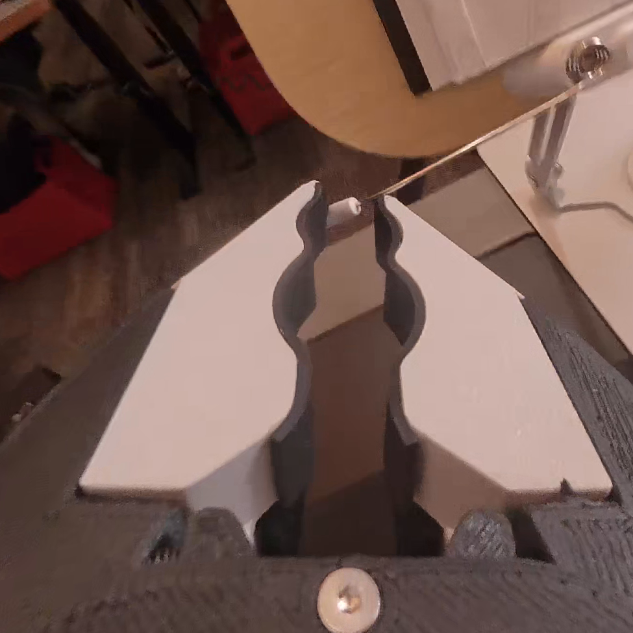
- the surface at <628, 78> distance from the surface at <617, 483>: 13 inches.
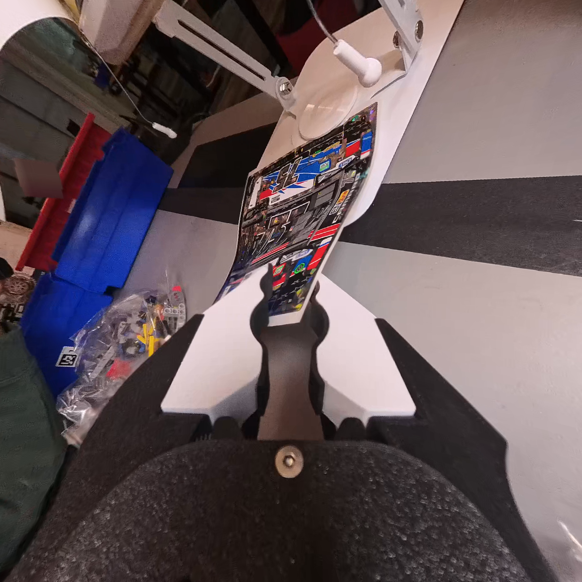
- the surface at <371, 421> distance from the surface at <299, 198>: 7 inches.
